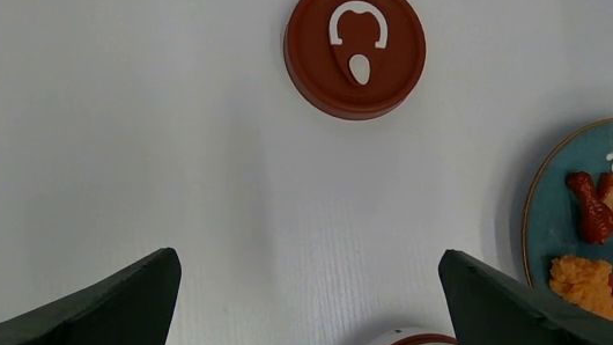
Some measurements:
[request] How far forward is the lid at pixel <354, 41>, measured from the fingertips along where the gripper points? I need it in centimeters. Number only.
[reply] 24.7
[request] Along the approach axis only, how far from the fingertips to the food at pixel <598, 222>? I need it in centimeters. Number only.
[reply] 14.7
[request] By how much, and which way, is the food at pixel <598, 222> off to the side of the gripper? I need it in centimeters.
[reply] 23.1 to the right
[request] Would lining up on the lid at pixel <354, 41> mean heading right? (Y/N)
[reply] Y
